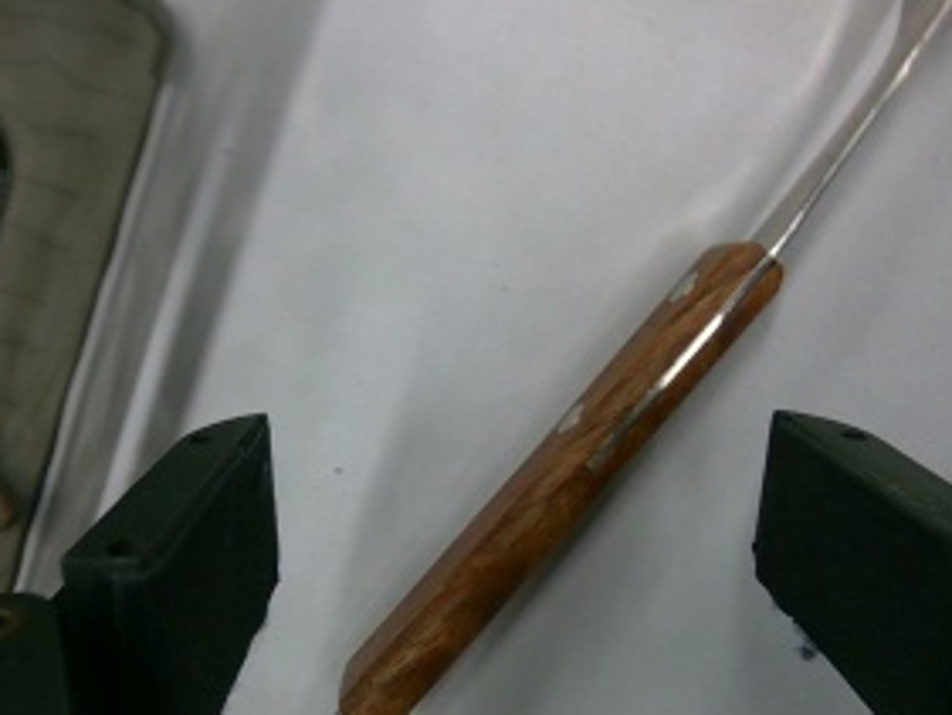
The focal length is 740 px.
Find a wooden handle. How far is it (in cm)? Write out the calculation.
Position in the image: (513, 537)
Edges: (526, 462), (585, 513)
Size in the image = √((585 - 526)² + (513 - 462)²) = 78 px
Physical size ≈ 1.3 cm
Distance from the camera = focal length · physical size / size in the image = 740 · 1.3 / 78 = 12.3 cm
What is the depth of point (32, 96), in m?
0.11
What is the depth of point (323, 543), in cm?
13.5
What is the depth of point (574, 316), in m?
0.13
